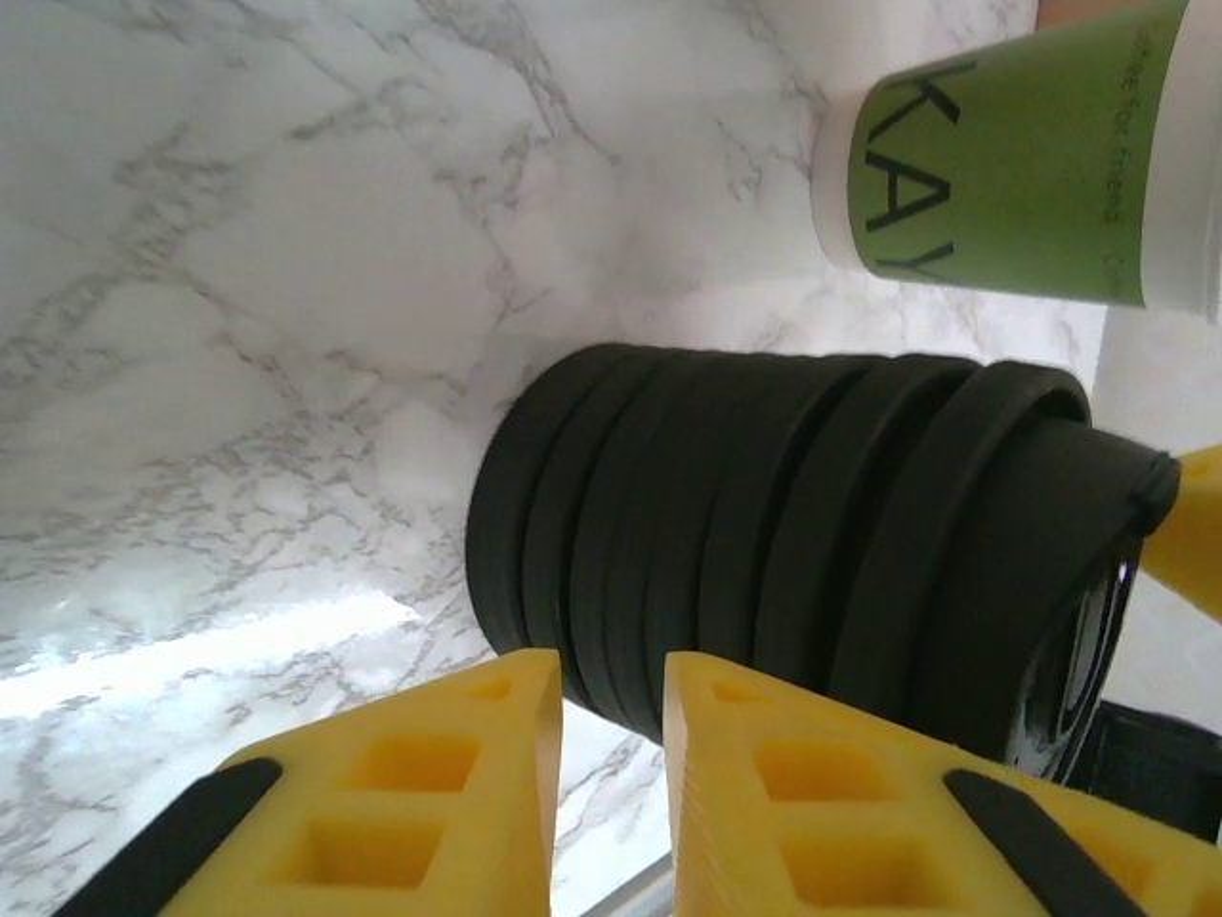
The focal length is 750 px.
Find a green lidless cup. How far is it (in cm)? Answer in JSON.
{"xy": [1012, 161], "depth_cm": 19.5}
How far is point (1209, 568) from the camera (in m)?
0.133
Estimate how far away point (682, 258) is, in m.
0.202
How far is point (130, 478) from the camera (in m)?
0.114
